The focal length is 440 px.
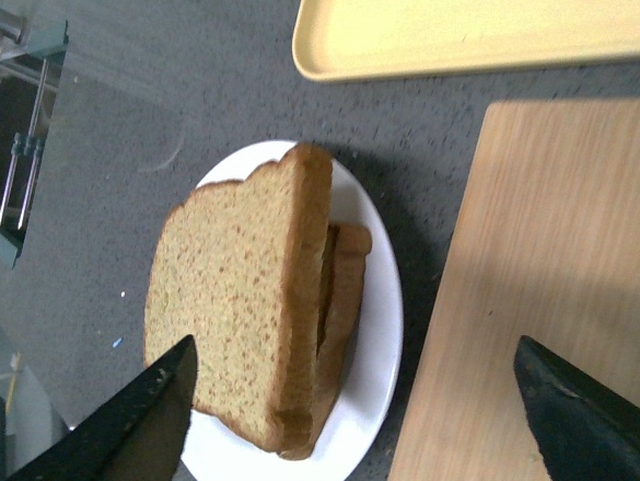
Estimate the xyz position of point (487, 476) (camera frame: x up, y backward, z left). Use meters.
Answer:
(-0.085, -0.155, -0.060)

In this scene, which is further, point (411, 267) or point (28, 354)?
point (28, 354)

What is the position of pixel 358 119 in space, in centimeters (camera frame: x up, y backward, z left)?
(6.6, -24.3, -2.1)

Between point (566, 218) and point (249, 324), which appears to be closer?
point (566, 218)

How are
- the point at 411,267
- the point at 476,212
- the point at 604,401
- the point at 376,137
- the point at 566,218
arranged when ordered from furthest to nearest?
the point at 376,137 > the point at 411,267 > the point at 476,212 > the point at 566,218 > the point at 604,401

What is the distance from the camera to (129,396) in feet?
0.25

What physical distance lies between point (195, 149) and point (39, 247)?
388mm

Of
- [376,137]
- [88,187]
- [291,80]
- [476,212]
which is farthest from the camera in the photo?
[88,187]

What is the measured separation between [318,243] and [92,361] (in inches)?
14.24

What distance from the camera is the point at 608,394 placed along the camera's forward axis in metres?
0.08

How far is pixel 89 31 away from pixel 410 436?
0.64 m

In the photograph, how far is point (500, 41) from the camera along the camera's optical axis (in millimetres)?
189

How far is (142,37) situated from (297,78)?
0.27 m

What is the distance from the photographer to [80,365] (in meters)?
0.45

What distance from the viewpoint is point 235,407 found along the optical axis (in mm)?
186

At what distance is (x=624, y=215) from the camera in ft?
0.46

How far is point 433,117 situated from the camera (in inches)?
8.32

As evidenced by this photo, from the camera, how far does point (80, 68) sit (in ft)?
1.92

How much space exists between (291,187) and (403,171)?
0.230 ft

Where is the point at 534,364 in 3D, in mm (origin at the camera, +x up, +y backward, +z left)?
(-27, -94, -46)

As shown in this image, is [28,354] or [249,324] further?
[28,354]

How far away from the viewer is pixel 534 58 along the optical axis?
171mm

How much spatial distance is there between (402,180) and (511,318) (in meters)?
0.09
